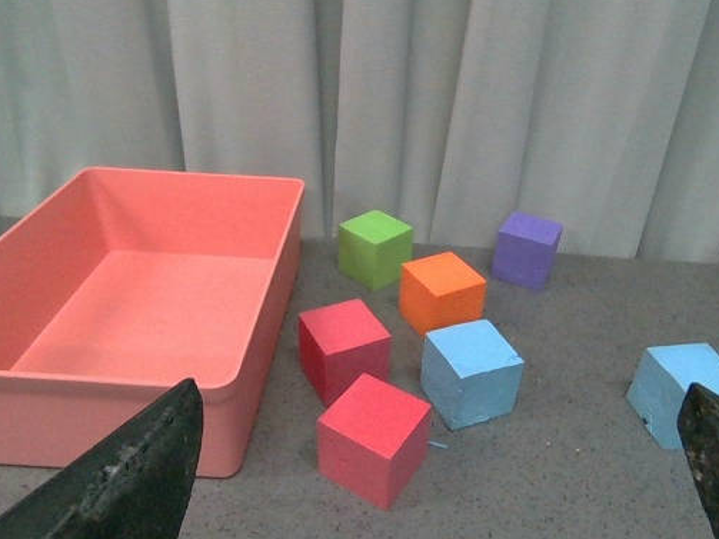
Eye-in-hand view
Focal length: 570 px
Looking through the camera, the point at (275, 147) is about sixty-nine centimetres away.
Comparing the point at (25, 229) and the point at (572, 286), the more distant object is the point at (572, 286).
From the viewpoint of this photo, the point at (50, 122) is seventy centimetres away.
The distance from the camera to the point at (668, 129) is sixty-four centimetres.
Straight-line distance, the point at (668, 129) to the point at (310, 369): forty-nine centimetres.
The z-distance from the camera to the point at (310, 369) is forty-nine centimetres.
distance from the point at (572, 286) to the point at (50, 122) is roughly sixty-five centimetres
